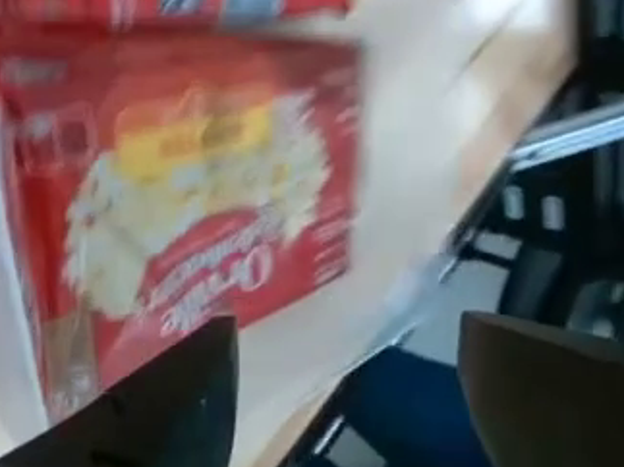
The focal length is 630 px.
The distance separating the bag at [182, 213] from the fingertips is 5 inches.
